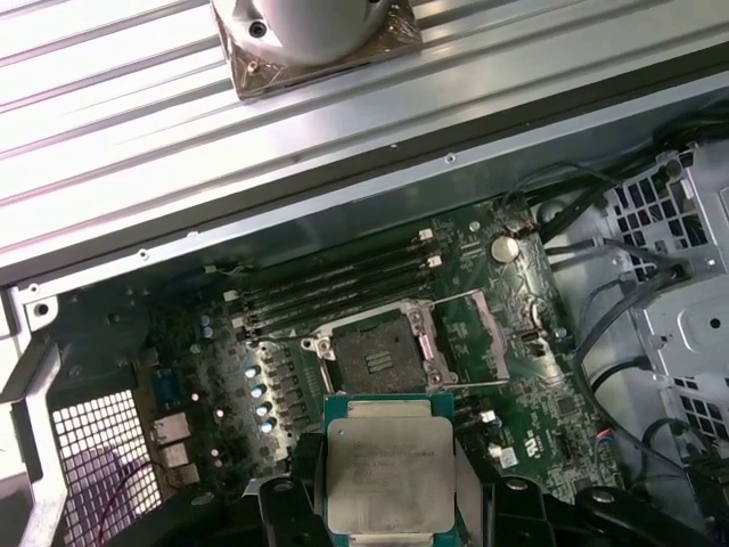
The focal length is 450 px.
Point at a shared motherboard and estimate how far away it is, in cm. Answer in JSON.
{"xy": [436, 304], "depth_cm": 33.6}
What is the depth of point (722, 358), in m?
0.25
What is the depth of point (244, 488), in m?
0.32
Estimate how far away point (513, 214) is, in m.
0.34
